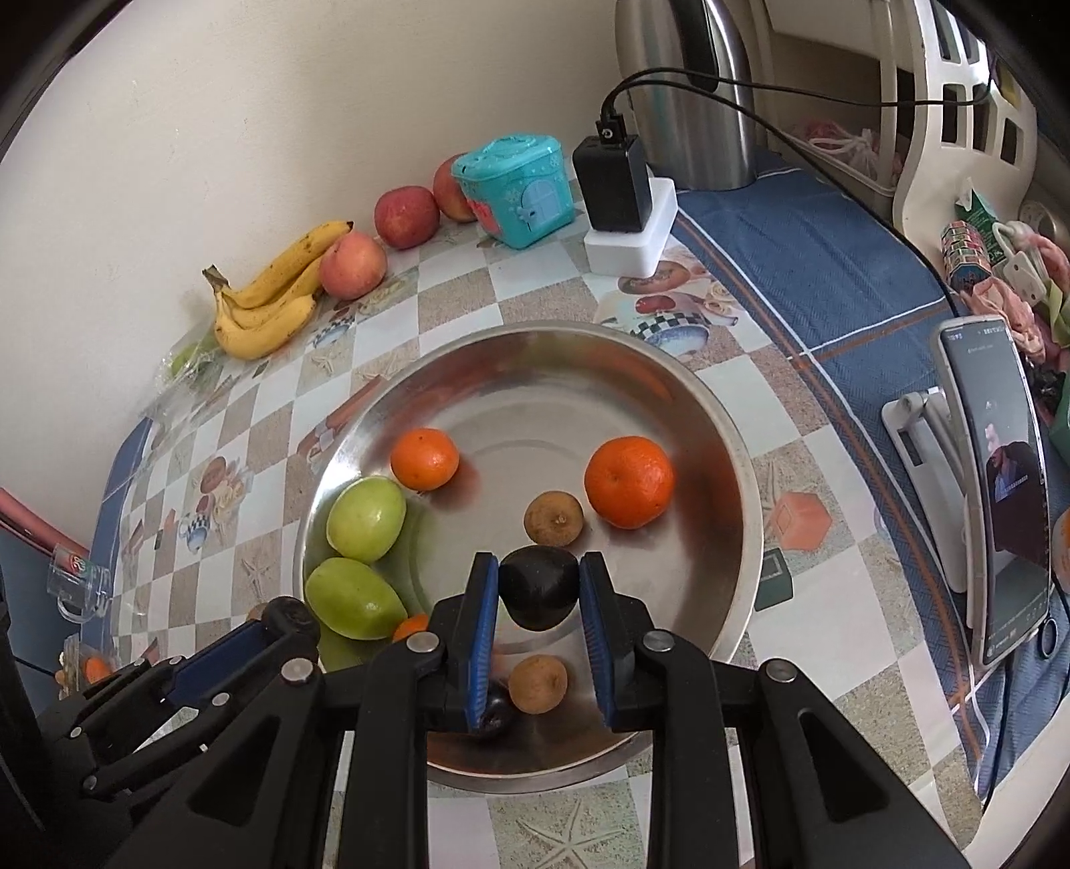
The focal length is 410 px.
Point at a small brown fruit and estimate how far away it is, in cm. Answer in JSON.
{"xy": [555, 514], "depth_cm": 17.7}
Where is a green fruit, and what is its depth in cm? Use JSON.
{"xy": [351, 599], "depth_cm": 17.4}
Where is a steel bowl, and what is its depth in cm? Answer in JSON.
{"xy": [529, 400], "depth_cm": 23.7}
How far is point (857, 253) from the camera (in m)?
0.220
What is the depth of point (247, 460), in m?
0.312
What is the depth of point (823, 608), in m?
0.139
